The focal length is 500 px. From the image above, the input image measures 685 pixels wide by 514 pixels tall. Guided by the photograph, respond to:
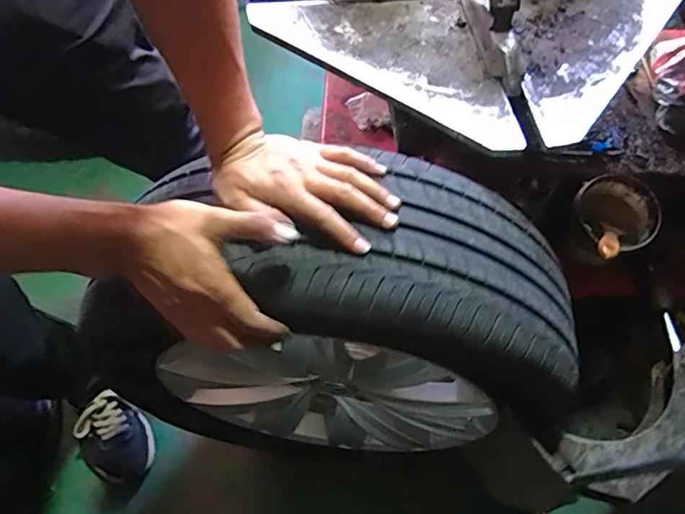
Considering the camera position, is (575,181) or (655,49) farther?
(655,49)

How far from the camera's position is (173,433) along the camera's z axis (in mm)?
1008

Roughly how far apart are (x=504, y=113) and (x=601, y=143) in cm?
30.4

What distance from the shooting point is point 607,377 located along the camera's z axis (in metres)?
0.972

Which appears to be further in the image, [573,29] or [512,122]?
[573,29]

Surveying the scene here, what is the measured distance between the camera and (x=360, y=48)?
2.140ft

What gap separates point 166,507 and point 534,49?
0.985 metres

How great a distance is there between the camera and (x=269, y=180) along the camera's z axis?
0.468 meters

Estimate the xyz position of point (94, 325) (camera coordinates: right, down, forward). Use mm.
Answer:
(-261, 73, 580)

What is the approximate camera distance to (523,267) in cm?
52.0

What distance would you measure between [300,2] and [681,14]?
117.0cm

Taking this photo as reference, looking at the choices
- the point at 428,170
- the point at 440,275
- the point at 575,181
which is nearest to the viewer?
the point at 440,275

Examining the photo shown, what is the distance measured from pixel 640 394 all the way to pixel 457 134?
0.707m

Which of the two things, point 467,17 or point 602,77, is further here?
point 467,17

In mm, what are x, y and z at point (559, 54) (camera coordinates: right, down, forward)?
(287, -267, 628)

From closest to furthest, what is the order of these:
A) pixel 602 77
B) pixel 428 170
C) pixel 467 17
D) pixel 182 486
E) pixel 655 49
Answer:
pixel 428 170
pixel 602 77
pixel 467 17
pixel 655 49
pixel 182 486

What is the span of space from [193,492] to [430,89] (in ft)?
2.700

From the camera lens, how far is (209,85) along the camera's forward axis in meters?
0.441

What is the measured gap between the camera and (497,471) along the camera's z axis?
2.401ft

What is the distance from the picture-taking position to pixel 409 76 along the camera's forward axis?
2.036 ft

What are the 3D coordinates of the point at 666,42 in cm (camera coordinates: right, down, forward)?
(57.8, -38.3, 82.3)

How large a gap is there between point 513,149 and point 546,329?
0.207 metres

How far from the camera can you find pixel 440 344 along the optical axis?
47.4 cm
